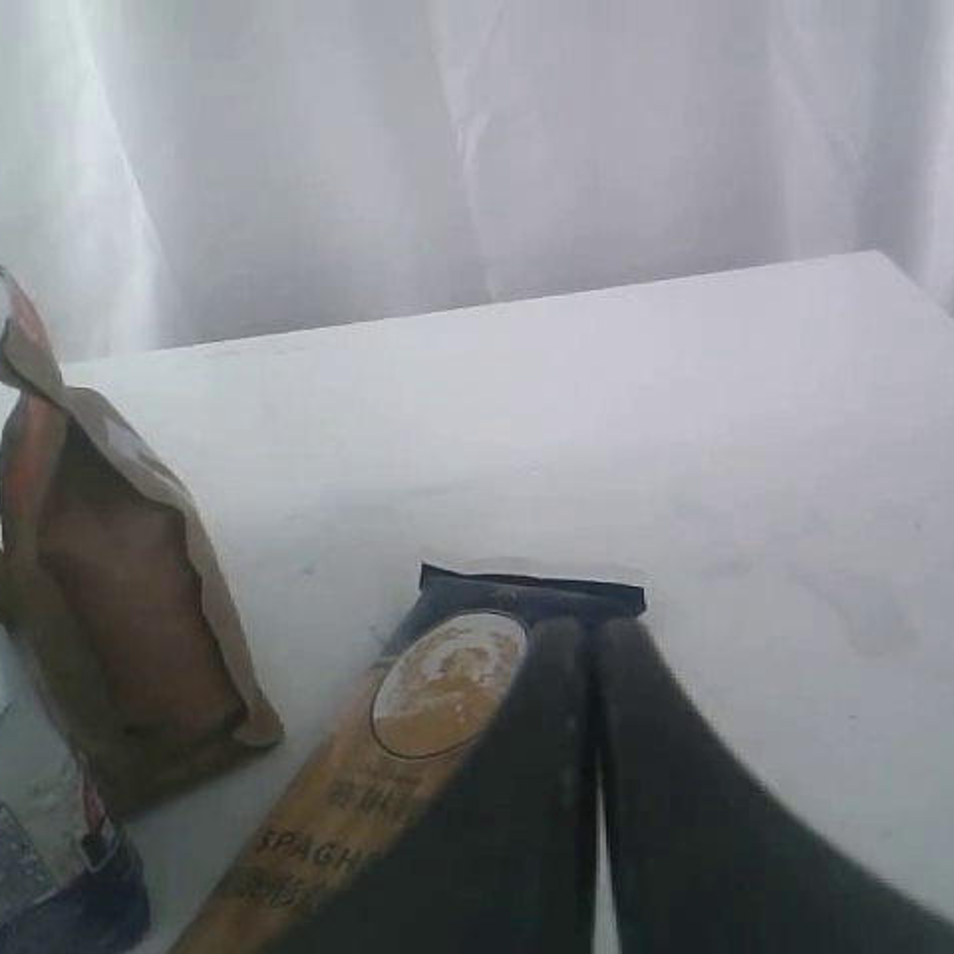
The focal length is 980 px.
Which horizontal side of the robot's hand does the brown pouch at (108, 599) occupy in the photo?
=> left
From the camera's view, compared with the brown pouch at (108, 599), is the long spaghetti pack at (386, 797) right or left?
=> right
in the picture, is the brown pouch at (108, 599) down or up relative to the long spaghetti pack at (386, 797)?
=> up
